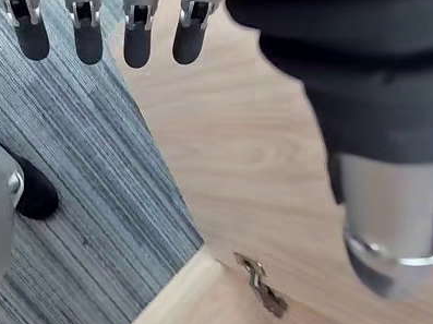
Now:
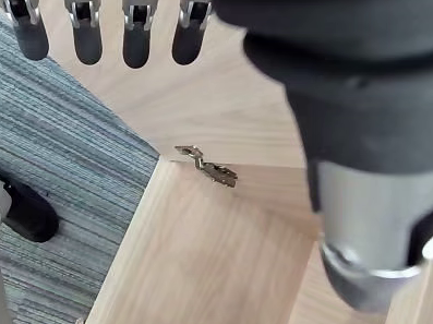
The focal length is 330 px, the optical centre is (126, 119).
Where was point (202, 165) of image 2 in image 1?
[257, 284]
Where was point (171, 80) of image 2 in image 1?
[283, 203]
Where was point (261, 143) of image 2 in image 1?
[354, 305]
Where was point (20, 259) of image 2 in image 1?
[34, 297]
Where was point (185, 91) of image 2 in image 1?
[293, 219]
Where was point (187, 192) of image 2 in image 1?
[220, 298]
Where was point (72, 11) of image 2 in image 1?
on the gripper
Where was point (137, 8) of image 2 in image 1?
on the gripper
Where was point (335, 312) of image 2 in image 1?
out of view
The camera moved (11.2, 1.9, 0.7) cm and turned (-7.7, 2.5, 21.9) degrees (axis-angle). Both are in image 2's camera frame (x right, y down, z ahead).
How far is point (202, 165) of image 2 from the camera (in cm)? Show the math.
In image 1: (257, 284)
Lens distortion: small
Without the rotation = (257, 284) rotated by (7.7, -2.5, -21.9) degrees = (276, 177)
Parallax in x = 276 - 202 = 74 px
Pixels from centre = 276 - 126 = 150 px
Depth = (focal length × move right - pixels from centre × move ahead) / parallax = (330 × 11.2 - 150 × 0.7) / 74 = (3696 - 105) / 74 = 3591 / 74 = 48.5 cm
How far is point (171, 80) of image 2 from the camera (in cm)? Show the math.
In image 1: (283, 203)
Lens distortion: small
Without the rotation = (283, 203) rotated by (7.7, -2.5, -21.9) degrees = (275, 98)
Parallax in x = 275 - 171 = 104 px
Pixels from centre = 275 - 126 = 149 px
Depth = (focal length × move right - pixels from centre × move ahead) / parallax = (330 × 11.2 - 149 × 0.7) / 104 = (3696 - 104.3) / 104 = 3591.7 / 104 = 34.5 cm
